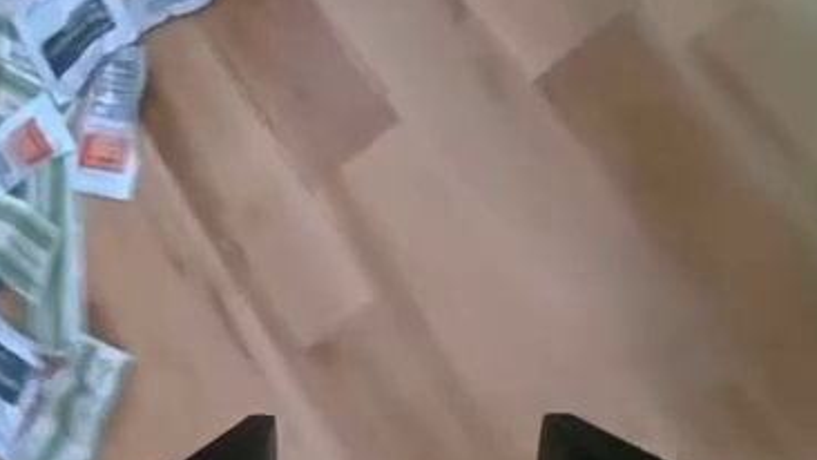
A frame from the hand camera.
(1) If I nudge the gripper to the left, will it move toward the green-and-white bandage strip at column 56, row 309? Reply YES or NO.
Solution: YES.
(2) fingertips past the green-and-white bandage strip at column 56, row 309 after moving the gripper 130 mm forward? Reply YES or NO.
Solution: NO.
